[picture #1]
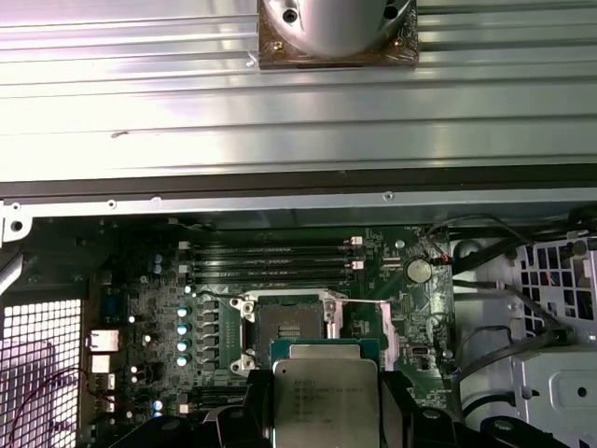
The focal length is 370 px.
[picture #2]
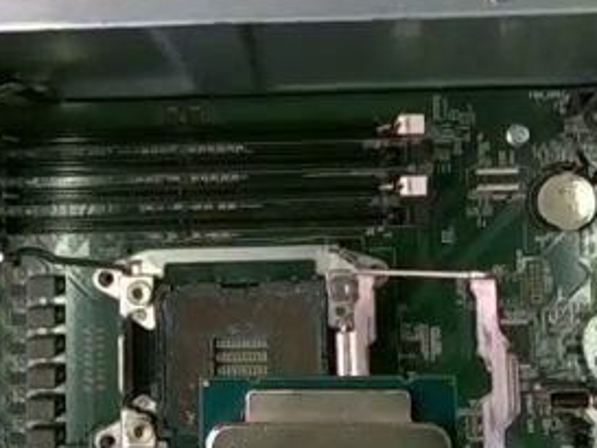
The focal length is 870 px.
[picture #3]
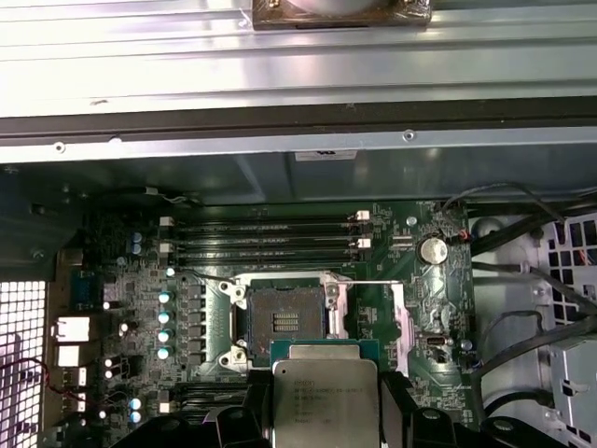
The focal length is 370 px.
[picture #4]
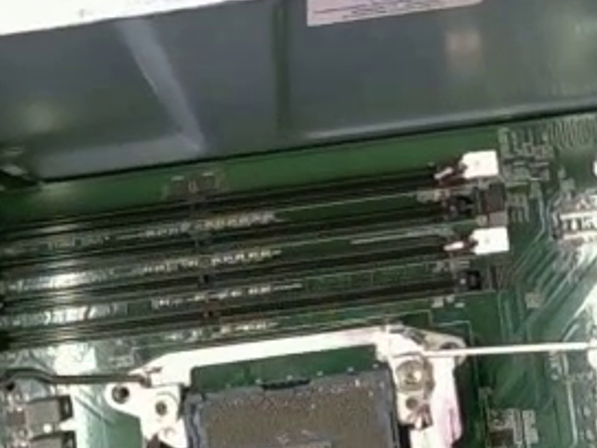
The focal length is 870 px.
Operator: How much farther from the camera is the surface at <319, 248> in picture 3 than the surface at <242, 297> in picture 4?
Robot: 38 mm
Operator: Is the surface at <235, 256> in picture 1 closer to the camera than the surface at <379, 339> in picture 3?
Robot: no
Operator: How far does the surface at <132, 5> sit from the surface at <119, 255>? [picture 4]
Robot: around 152 mm
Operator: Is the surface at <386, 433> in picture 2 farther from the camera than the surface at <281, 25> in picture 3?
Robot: no
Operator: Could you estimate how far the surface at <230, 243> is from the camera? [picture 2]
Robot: around 305 mm
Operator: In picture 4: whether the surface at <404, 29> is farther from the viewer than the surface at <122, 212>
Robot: no
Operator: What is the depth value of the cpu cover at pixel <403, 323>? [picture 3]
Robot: around 227 mm
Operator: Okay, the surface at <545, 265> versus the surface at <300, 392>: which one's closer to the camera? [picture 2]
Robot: the surface at <300, 392>
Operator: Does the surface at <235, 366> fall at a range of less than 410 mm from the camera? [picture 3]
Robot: yes
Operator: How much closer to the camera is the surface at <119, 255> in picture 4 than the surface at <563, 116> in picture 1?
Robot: 106 mm
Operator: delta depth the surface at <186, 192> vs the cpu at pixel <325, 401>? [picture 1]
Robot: around 43 mm
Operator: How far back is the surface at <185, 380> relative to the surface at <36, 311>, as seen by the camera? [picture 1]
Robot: around 74 mm
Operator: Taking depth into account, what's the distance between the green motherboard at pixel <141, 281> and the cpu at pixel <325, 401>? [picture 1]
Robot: around 240 mm
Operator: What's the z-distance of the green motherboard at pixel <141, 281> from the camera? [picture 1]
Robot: around 327 mm
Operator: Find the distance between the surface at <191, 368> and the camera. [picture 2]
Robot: around 303 mm
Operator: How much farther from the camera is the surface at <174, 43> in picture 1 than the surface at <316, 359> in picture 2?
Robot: 78 mm
